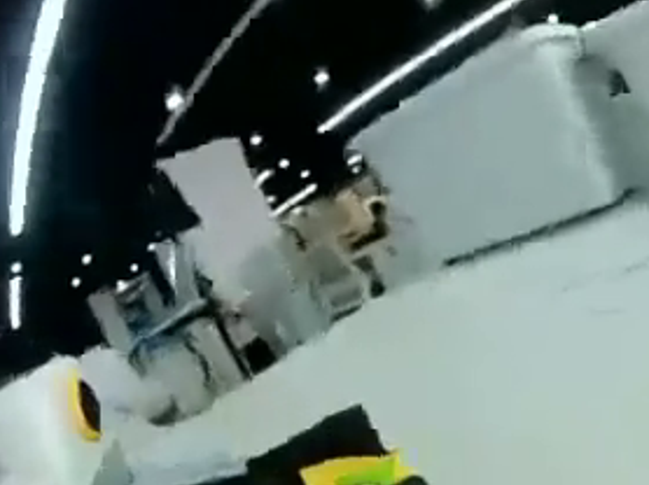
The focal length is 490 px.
How far into the scene is point (556, 416), counting from the camera? Reply in plain English.
Answer: The distance between the camera and point (556, 416) comes out to 20.2 cm.
What depth would a depth sensor at the camera report for point (566, 388)? Reply in plain English.
Answer: Point (566, 388) appears at a camera distance of 22.3 cm.
Need depth of point (381, 395) from the camera. Reply in plain English.
Answer: The depth at point (381, 395) is 36.3 cm.
